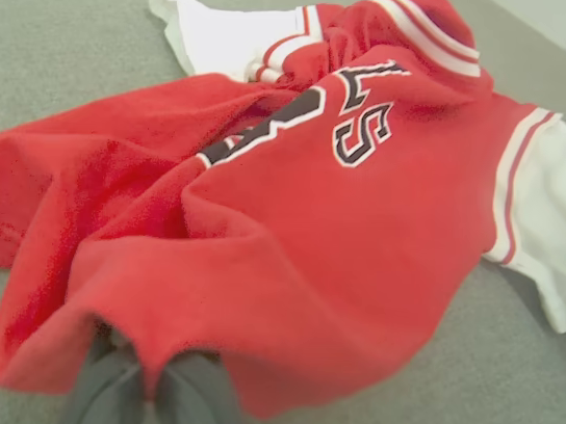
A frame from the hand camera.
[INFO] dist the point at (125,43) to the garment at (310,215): 17.4 cm
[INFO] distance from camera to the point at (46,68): 27.0 cm
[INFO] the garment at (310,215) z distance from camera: 23.6 cm
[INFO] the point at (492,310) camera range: 28.3 cm
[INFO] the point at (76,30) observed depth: 30.8 cm
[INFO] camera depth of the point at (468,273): 28.4 cm
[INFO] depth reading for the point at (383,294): 23.6 cm
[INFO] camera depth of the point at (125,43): 31.5 cm
